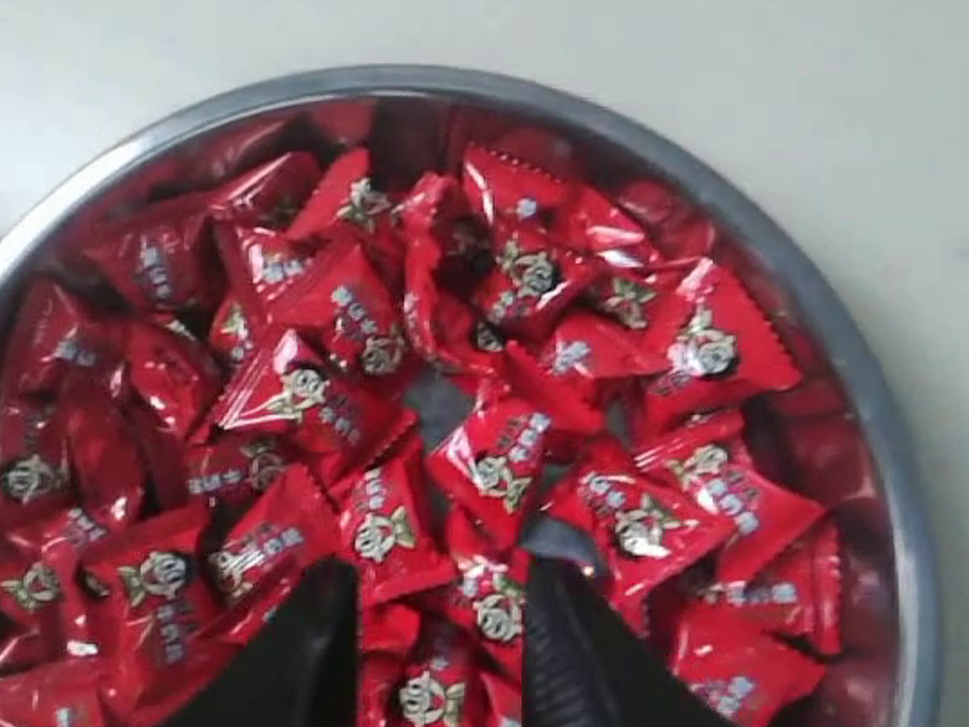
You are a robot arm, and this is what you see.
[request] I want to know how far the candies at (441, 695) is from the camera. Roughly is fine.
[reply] 8 inches.
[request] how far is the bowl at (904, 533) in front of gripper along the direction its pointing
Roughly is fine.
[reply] 2 inches.
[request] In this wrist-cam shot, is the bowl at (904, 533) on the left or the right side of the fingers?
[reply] Right.
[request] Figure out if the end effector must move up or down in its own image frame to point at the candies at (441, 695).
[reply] Down.
